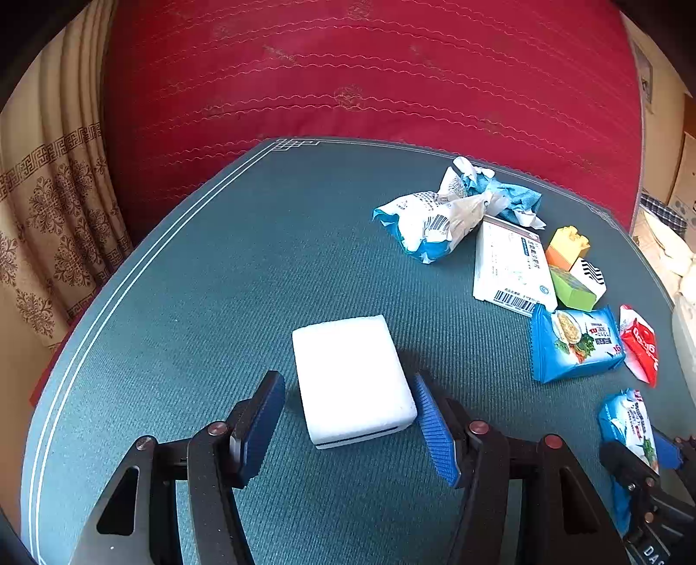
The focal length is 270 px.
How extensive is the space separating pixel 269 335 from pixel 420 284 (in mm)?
107

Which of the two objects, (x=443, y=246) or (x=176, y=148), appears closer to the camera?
(x=443, y=246)

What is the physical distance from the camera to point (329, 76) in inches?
15.74

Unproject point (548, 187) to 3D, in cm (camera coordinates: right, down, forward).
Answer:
(38.1, -22.7, 37.2)

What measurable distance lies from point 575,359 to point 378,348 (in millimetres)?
126

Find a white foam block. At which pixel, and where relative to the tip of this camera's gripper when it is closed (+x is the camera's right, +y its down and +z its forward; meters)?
(353,378), offset (0.002, -0.006, -0.025)

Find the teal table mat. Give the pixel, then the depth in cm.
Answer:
(218, 283), 17.8 cm

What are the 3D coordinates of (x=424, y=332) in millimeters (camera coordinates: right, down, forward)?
(45, 16, 157)

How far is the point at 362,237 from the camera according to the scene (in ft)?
0.712

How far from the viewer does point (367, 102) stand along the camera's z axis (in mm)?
442

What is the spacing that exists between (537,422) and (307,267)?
183 mm

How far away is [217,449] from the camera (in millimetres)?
63

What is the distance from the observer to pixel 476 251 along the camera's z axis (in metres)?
0.207

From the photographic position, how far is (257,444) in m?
0.076

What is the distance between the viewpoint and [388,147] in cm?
39.7

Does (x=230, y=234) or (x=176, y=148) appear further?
(x=176, y=148)

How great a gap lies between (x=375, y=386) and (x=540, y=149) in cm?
68.0

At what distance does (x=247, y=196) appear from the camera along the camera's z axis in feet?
0.868

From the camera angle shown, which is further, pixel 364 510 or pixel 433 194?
pixel 433 194
